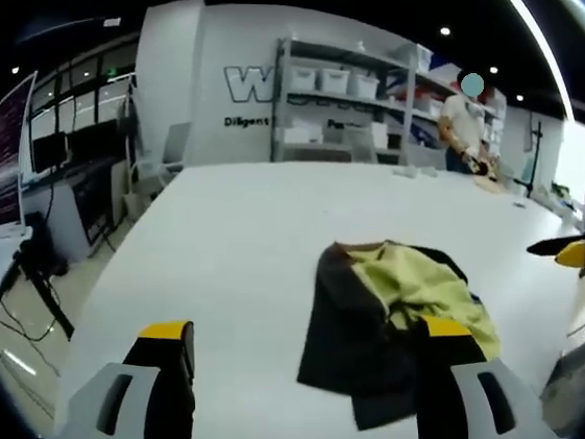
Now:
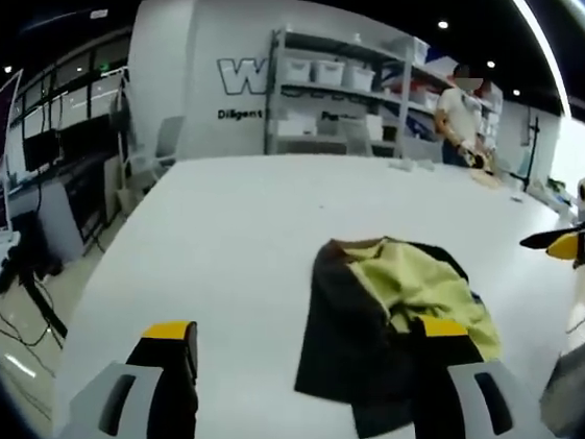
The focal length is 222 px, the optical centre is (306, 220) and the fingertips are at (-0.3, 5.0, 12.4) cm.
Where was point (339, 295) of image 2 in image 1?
[342, 295]
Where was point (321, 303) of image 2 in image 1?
[326, 303]
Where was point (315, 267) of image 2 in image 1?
[319, 267]
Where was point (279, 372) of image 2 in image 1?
[283, 366]
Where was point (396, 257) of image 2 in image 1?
[396, 257]
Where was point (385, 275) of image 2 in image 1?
[385, 274]
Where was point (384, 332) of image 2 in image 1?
[383, 327]
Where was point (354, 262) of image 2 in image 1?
[356, 263]
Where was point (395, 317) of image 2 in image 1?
[395, 314]
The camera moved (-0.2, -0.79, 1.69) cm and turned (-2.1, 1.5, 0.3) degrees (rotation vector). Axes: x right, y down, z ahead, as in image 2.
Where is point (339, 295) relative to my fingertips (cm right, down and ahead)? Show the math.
Same point in image 1: (342, 295)
Lens distortion: small
Without the rotation = (342, 295) rotated by (2.1, -1.5, -0.3) degrees = (336, 286)
Shift in y = 286 - 295 = -9 px, too small to triangulate
Depth ≈ 25.8 cm
Right of the camera ≈ 4.1 cm
Down from the camera ≈ 9.2 cm
From the fingertips = (right, down, depth) - fingertips = (4.1, 9.2, 25.8) - (-0.3, 5.0, 12.4) = (4.4, 4.2, 13.4) cm
Is that point where the fingertips would close? no
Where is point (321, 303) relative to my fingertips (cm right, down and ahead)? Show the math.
Same point in image 1: (326, 303)
Lens distortion: small
Without the rotation = (326, 303) rotated by (2.1, -1.5, -0.3) degrees = (320, 294)
Shift in y = 294 - 303 = -9 px, too small to triangulate
Depth ≈ 26.5 cm
Right of the camera ≈ 2.0 cm
Down from the camera ≈ 10.4 cm
From the fingertips = (right, down, depth) - fingertips = (2.0, 10.4, 26.5) - (-0.3, 5.0, 12.4) = (2.3, 5.4, 14.1) cm
Is that point where the fingertips would close? no
